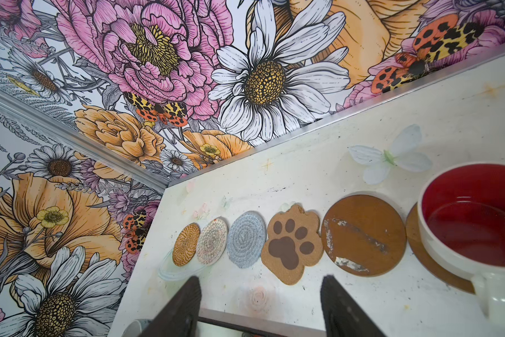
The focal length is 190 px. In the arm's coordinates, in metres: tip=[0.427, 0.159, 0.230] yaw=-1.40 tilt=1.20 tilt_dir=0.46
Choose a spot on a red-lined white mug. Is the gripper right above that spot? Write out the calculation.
Red-lined white mug: at (476, 225)
Spot straight below the gripper: (362, 310)
Error right in the picture ≈ 0.139 m
Error up in the picture ≈ 0.066 m
Picture right, in the arm's axes = (cos(yaw), sin(yaw)) = (cos(-1.40), sin(-1.40)) = (0.170, -0.985)
Picture up, in the arm's axes = (-sin(yaw), cos(yaw)) = (0.985, 0.170)
Move = error right × picture right + error up × picture up = 0.139 × (0.170, -0.985) + 0.066 × (0.985, 0.170) = (0.089, -0.126) m
Target = tip + move = (0.427, 0.159) + (0.089, -0.126) = (0.516, 0.033) m
Distance to move = √(0.089² + (-0.126)²) = 0.154 m
Lined up (within 0.02 m)? 0.154 ≥ 0.02, so no
